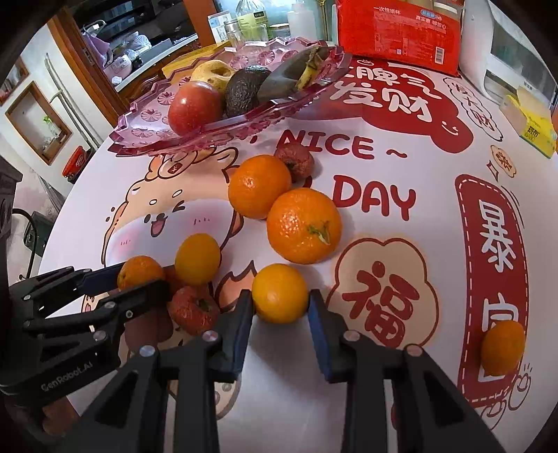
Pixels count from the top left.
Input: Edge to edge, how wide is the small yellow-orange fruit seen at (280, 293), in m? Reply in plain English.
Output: Width-wise, the small yellow-orange fruit seen at (280, 293) comes in at 0.031 m.
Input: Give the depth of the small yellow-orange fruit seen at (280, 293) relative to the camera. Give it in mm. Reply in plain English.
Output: In camera coordinates, the small yellow-orange fruit seen at (280, 293) has a depth of 106 mm.
